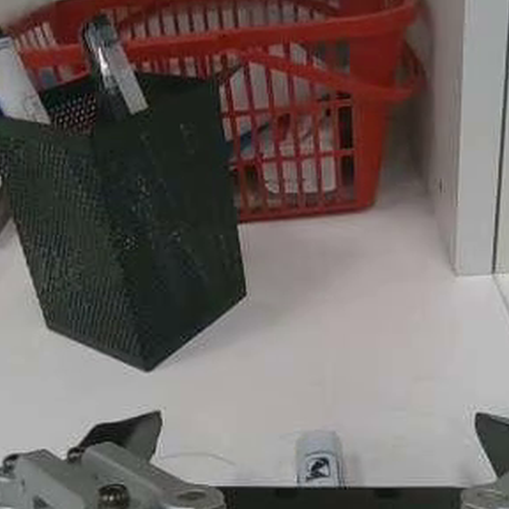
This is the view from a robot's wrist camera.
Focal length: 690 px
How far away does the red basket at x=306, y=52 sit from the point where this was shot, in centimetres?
35.6 cm.
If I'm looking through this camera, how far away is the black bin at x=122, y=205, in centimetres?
27.2 cm.
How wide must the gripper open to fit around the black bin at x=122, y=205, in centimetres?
9.8 cm.
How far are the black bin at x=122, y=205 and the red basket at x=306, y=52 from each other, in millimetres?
143 mm.
